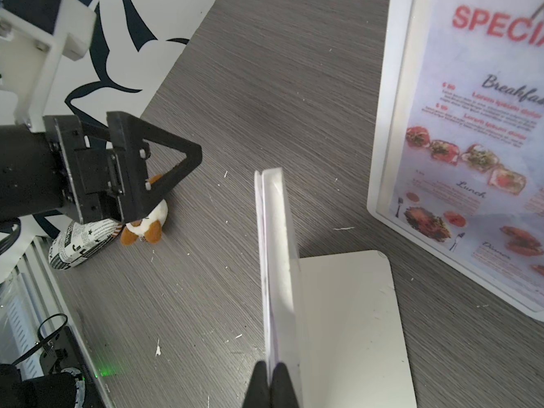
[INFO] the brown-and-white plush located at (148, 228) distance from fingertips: 352 millimetres
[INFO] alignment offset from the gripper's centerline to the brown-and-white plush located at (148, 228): 189 millimetres to the left and 99 millimetres down
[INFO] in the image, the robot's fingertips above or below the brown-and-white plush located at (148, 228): below
